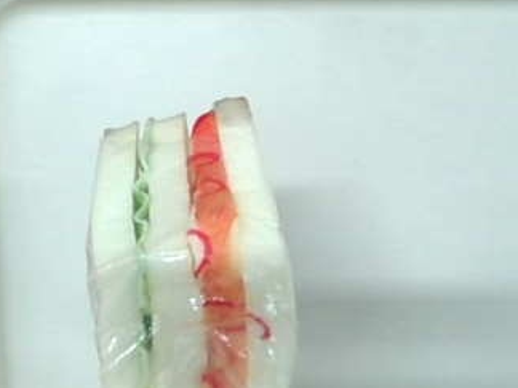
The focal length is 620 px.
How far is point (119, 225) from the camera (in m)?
0.156
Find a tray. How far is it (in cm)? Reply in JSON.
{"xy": [480, 181], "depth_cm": 33.3}
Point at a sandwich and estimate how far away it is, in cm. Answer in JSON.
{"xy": [189, 324], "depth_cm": 13.8}
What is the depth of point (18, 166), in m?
0.328
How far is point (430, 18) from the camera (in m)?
0.321
